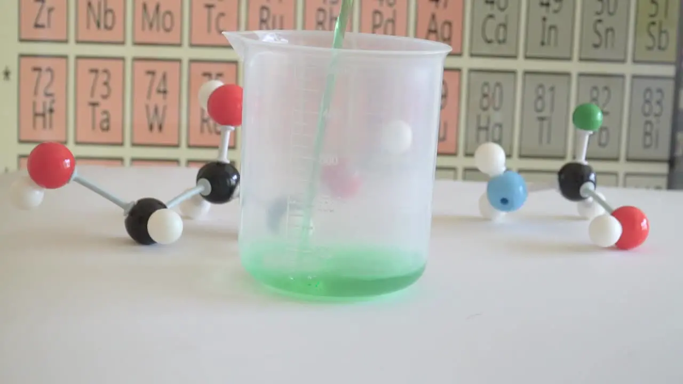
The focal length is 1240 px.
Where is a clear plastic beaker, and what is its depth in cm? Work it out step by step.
Location: (339, 164)
Edges: (334, 295), (349, 33)
Apparent span = sqrt((349 - 334)**2 + (295 - 33)**2) = 262 px
Physical span ~ 11.5 cm
Distance = focal length * physical span / apparent span = 1240 * 11.5 / 262 = 54.4 cm
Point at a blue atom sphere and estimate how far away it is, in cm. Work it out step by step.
Location: (507, 191)
Edges: (490, 204), (523, 178)
Apparent span = sqrt((523 - 490)**2 + (204 - 178)**2) = 42 px
Physical span ~ 2.4 cm
Distance = focal length * physical span / apparent span = 1240 * 2.4 / 42 = 70.9 cm
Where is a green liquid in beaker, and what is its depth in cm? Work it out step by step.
Location: (335, 270)
Edges: (245, 268), (421, 273)
Apparent span = sqrt((421 - 245)**2 + (273 - 268)**2) = 176 px
Physical span ~ 7.7 cm
Distance = focal length * physical span / apparent span = 1240 * 7.7 / 176 = 54.2 cm
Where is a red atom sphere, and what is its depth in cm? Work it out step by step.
Location: (51, 165)
Edges: (26, 164), (75, 167)
Apparent span = sqrt((75 - 26)**2 + (167 - 164)**2) = 49 px
Physical span ~ 2.4 cm
Distance = focal length * physical span / apparent span = 1240 * 2.4 / 49 = 60.7 cm
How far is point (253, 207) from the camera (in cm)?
56.1
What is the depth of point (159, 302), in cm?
53.4
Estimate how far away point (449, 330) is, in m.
0.51
